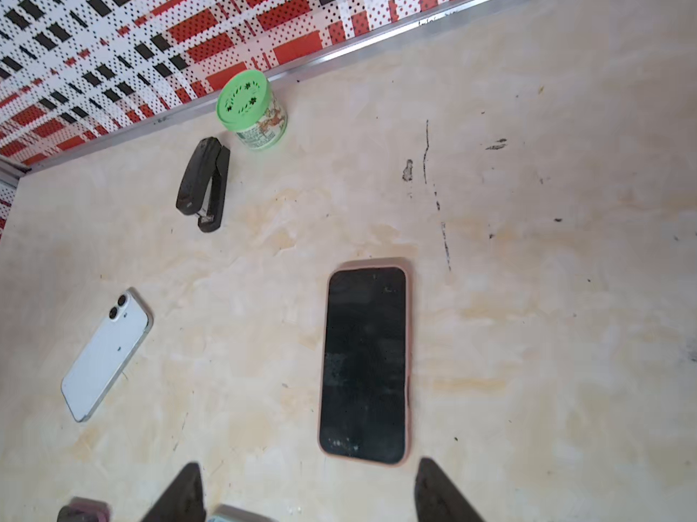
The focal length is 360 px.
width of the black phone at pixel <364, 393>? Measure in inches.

2.8 in

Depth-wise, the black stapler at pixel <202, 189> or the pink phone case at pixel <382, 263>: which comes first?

the pink phone case

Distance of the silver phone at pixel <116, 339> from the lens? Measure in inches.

17.4 in

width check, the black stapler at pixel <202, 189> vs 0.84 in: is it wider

yep

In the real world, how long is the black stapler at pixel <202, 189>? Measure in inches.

3.7 in

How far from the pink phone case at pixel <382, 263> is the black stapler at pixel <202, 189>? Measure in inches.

8.5 in

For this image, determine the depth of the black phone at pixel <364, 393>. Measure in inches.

11.5 in

